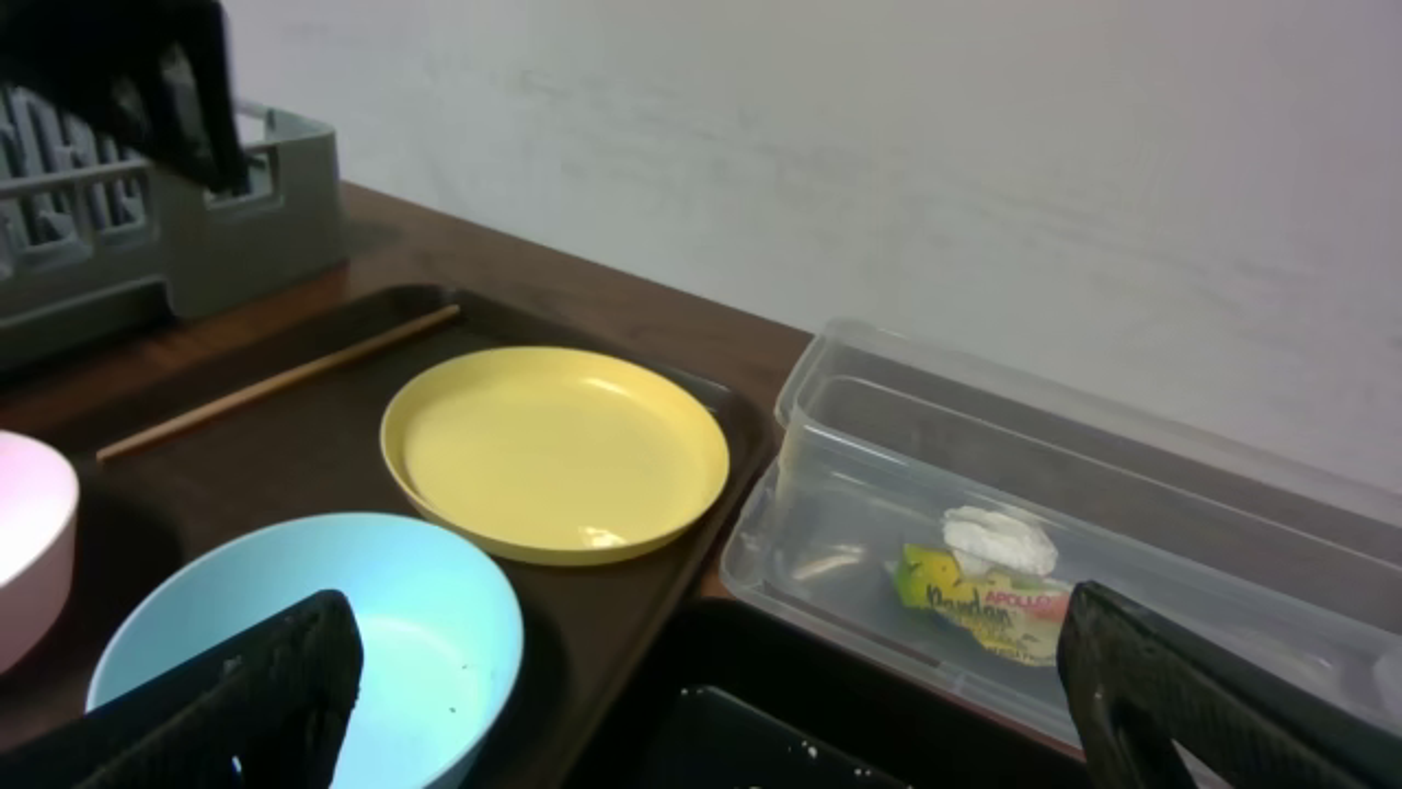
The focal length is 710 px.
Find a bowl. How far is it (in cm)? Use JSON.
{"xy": [36, 472], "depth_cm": 26.1}
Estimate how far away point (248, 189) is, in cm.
46.9
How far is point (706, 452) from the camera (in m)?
0.41
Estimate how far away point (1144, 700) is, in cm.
7.4
